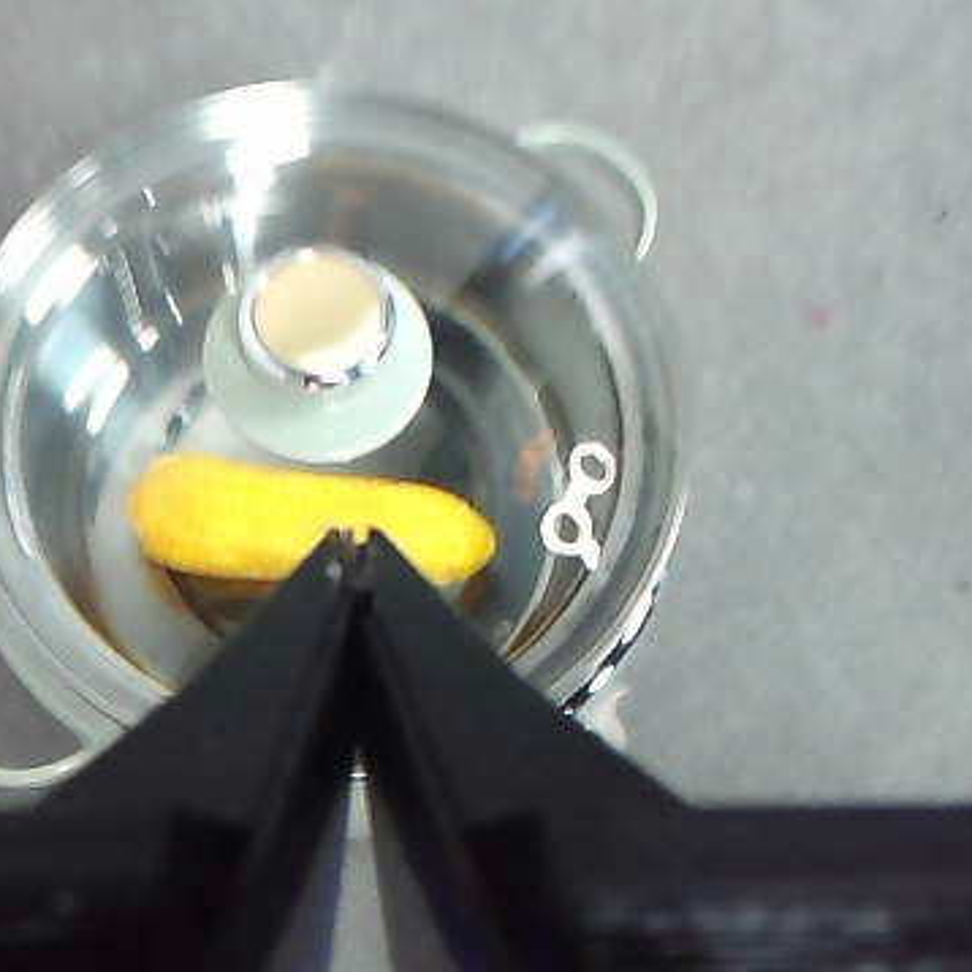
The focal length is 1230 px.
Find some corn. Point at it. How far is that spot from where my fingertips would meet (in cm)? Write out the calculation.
Where the fingertips would meet: at (364, 618), depth ≈ 12.3 cm
Corn: at (215, 517), depth ≈ 44.3 cm
Ahead = object depth − fingertip depth = 44.3 − 12.3 = 32.0 cm
Right of the fingertips ≈ -5.1 cm
Down from the fingertips ≈ 4.1 cm
Distance = √(ahead² + right² + down²) = √(32.0² + (-5.1)² + 4.1²) = 32.7 cm
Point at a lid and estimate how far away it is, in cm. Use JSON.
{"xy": [308, 278], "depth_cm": 36.6}
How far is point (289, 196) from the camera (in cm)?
47.1
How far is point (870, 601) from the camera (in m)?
0.523
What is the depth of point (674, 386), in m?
0.413
